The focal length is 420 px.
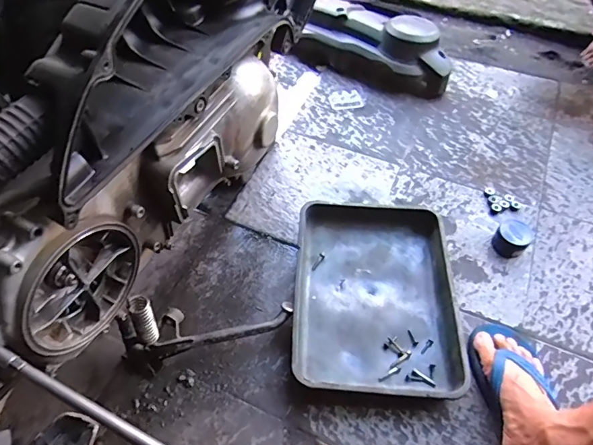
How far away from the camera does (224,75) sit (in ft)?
1.49

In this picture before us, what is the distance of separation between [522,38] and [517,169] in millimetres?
630

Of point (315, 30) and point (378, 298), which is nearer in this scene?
point (378, 298)

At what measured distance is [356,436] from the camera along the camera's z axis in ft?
2.07

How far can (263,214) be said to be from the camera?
2.876ft

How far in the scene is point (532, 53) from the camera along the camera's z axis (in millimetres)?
1269

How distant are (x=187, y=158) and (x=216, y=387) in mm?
411

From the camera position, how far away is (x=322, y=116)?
3.454 feet

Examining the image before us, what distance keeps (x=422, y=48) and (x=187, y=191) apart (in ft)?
2.62

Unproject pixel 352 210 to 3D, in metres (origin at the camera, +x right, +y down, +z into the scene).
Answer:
(0.110, -0.024, 0.827)

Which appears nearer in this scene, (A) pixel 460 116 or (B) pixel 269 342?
(B) pixel 269 342

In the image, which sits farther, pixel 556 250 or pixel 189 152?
pixel 556 250

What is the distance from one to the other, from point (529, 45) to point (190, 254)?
1.19 meters

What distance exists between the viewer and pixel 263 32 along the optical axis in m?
0.50

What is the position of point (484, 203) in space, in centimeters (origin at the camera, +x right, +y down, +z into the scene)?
(39.1, -4.0, 88.6)

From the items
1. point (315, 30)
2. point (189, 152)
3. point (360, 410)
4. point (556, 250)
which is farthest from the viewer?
point (315, 30)

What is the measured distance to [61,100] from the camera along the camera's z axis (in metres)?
0.31

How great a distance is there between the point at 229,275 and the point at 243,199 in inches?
7.22

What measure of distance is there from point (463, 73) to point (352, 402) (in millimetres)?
912

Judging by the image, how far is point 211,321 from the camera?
2.410ft

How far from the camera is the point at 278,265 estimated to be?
2.662ft

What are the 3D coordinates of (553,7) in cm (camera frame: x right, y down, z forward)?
(84.0, -70.2, 140.3)

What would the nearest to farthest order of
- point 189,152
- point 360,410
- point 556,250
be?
point 189,152, point 360,410, point 556,250
